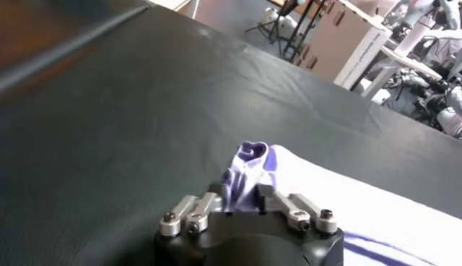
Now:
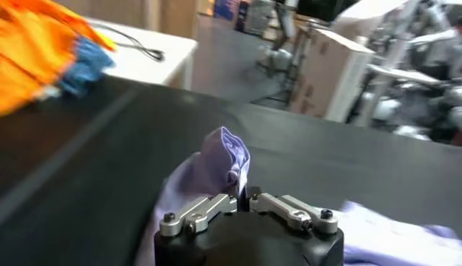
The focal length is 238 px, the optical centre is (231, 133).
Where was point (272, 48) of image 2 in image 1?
[278, 13]
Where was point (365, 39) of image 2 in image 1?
[382, 20]
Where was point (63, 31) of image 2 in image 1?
out of view
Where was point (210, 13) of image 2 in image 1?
out of view
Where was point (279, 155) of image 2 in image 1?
[299, 112]
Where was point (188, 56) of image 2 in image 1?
out of view
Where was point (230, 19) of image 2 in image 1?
out of view
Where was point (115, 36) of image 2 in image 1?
out of view
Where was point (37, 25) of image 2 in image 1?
out of view
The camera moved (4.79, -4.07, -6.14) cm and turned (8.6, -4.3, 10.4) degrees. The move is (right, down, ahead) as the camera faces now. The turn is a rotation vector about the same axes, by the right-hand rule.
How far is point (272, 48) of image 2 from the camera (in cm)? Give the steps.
Same point in image 1: (278, 13)
Lens distortion: small
Corrected for the turn = (278, 13) rotated by (-8.6, 4.3, -10.4) degrees = (275, 46)
Parallax in x = 275 − 272 = 3 px, too small to triangulate
Estimated depth ≈ 381.9 cm
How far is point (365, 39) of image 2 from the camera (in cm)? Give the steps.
Same point in image 1: (382, 20)
Lens distortion: small
Corrected for the turn = (382, 20) rotated by (-8.6, 4.3, -10.4) degrees = (377, 31)
Parallax in x = 377 − 365 = 12 px
Pixels from centre = 377 − 231 = 146 px
Depth = (focal length × move right − pixels from centre × move ahead) ÷ parallax = (238 × 4.79 − 146 × (-6.14)) ÷ 12 = (1140.02 − (-896.44)) ÷ 12 = 2036.46 ÷ 12 = 169.7 cm
